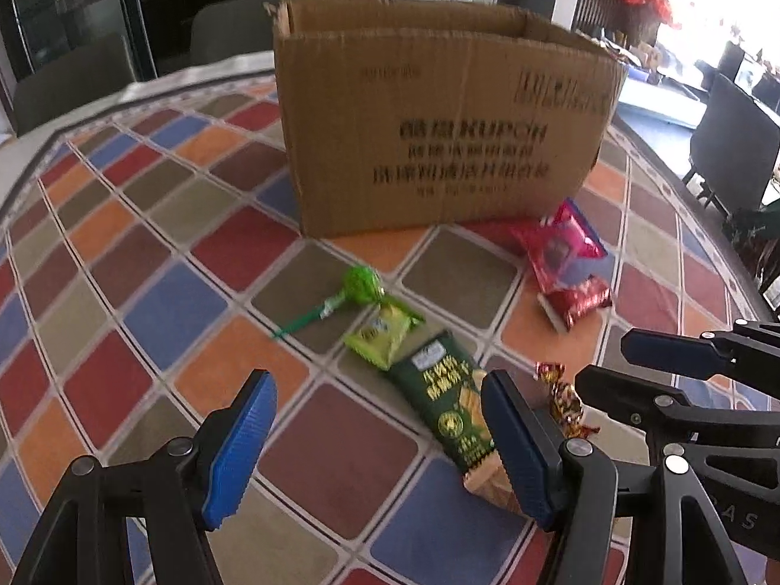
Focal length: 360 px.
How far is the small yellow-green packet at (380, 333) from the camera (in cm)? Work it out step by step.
Actual size ~ 3.6 cm
Edges: (363, 358), (398, 308)
Size in the image = sqrt((398 - 363)**2 + (358 - 308)**2) = 61 px
Distance = focal length * actual size / size in the image = 360 * 3.6 / 61 = 21.2 cm
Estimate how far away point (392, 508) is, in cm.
16.0
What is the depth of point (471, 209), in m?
0.262
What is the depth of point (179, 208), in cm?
28.5
